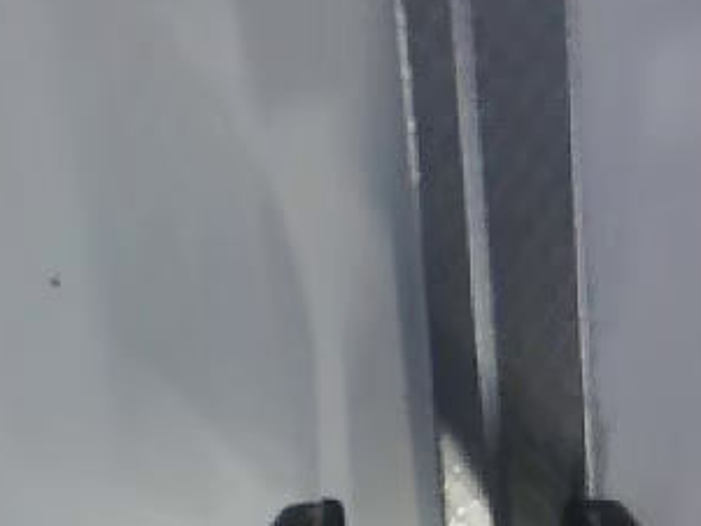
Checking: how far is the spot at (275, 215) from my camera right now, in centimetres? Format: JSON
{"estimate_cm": 11.3}
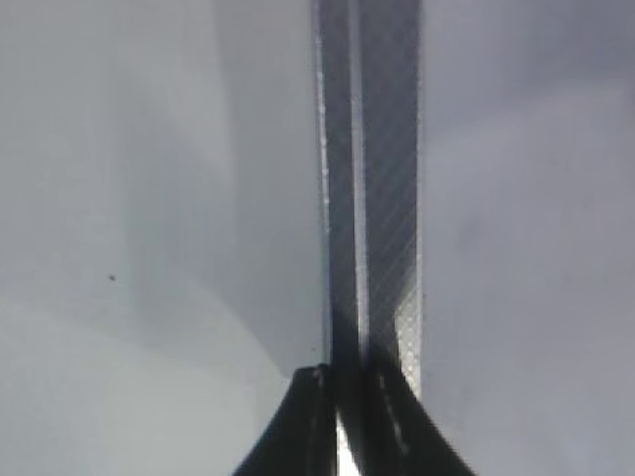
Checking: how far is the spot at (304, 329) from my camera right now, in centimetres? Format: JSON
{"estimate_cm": 11.3}
